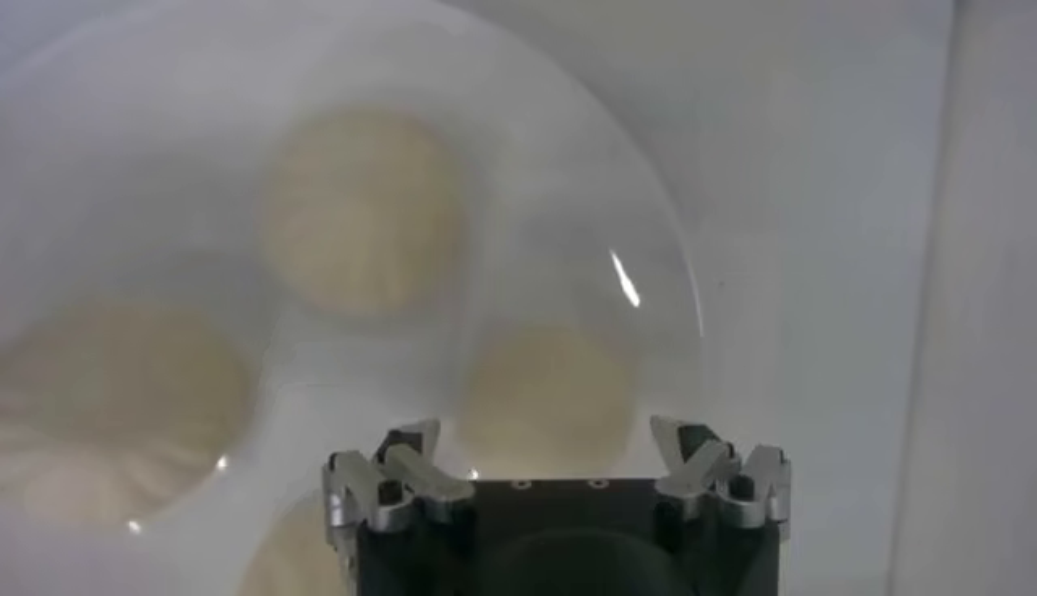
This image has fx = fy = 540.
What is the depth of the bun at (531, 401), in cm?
25.4
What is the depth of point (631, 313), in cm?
24.9
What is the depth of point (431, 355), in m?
0.234
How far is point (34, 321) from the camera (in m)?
0.193
